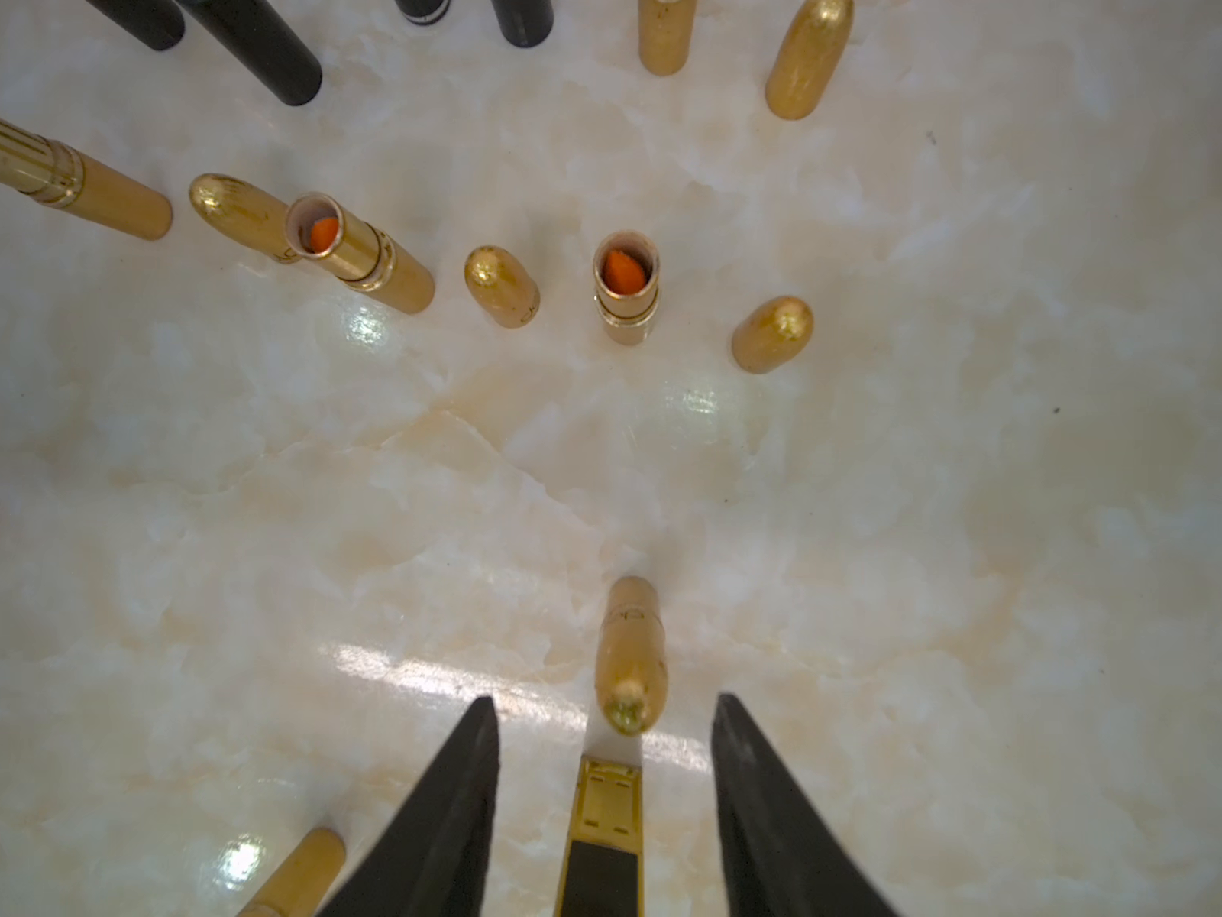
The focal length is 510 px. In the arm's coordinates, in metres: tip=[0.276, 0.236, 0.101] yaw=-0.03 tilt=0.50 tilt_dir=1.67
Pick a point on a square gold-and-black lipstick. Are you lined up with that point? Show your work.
Square gold-and-black lipstick: pixel (602, 826)
Where the gripper would land: (614, 676)
Offset right in the image ≈ -0.005 m
Offset up in the image ≈ -0.056 m
Image right, in the arm's axes = (cos(yaw), sin(yaw)) = (cos(-0.03), sin(-0.03)) = (1.000, -0.030)
Image up, in the arm's axes = (-sin(yaw), cos(yaw)) = (0.030, 1.000)
Move = offset right × image right + offset up × image up = -0.005 × (1.000, -0.030) + (-0.056) × (0.030, 1.000) = (-0.007, -0.056) m
Target = tip + move = (0.276, 0.236) + (-0.007, -0.056) = (0.269, 0.180) m
Distance to move = √((-0.007)² + (-0.056)²) = 0.056 m
Lined up (within 0.02 m)? 0.056 ≥ 0.02, so no
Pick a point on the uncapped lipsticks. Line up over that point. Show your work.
Uncapped lipsticks: pixel (625, 285)
Where the gripper would land: (614, 676)
Offset right in the image ≈ 0.002 m
Offset up in the image ≈ 0.089 m
Image right, in the arm's axes = (cos(yaw), sin(yaw)) = (cos(-0.03), sin(-0.03)) = (1.000, -0.030)
Image up, in the arm's axes = (-sin(yaw), cos(yaw)) = (0.030, 1.000)
Move = offset right × image right + offset up × image up = 0.002 × (1.000, -0.030) + 0.089 × (0.030, 1.000) = (0.005, 0.089) m
Target = tip + move = (0.276, 0.236) + (0.005, 0.089) = (0.281, 0.325) m
Distance to move = √(0.005² + 0.089²) = 0.089 m
Lined up before the move (within 0.02 m)? 0.089 ≥ 0.02, so no
